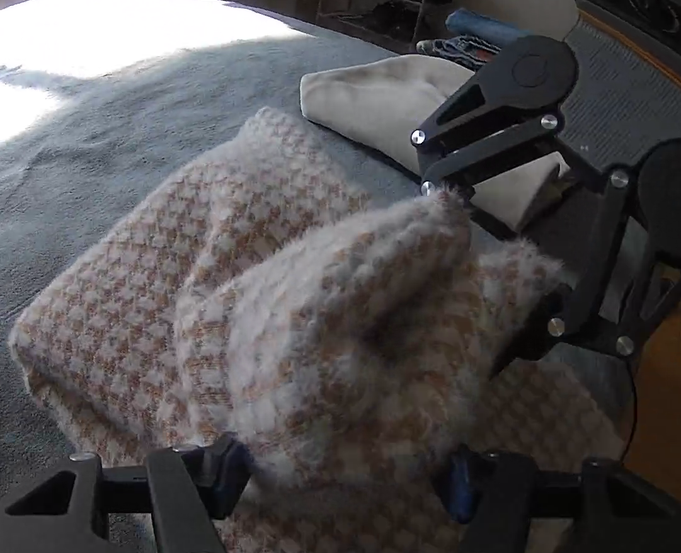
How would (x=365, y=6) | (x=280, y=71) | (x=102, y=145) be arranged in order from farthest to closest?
(x=365, y=6), (x=280, y=71), (x=102, y=145)

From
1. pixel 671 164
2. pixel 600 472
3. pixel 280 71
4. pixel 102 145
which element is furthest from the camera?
pixel 280 71

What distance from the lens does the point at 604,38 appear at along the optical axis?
16.3 centimetres

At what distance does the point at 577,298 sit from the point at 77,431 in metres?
0.24

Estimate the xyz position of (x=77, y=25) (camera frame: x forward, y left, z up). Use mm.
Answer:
(807, 572, 567)

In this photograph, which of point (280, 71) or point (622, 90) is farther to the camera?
point (280, 71)

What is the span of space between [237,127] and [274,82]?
16.3 centimetres

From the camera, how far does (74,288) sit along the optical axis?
235mm

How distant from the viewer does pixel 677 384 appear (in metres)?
1.13

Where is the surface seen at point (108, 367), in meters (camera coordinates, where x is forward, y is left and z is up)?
(0.216, 0.119, -0.045)

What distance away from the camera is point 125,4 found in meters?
0.96

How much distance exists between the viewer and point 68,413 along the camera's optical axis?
21.7cm

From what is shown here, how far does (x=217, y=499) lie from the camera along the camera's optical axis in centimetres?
9.5

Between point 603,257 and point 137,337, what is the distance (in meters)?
0.22

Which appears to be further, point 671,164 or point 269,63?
point 269,63

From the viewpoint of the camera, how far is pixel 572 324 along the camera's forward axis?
0.16 meters

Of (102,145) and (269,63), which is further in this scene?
(269,63)

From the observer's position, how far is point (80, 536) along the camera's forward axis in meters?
0.06

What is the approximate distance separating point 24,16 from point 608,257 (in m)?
1.39

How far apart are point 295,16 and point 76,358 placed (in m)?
1.99

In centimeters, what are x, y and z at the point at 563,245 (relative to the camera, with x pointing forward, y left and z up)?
(45.2, -23.2, 3.5)

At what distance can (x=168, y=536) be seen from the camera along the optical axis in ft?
0.21

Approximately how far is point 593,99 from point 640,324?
9.3 centimetres
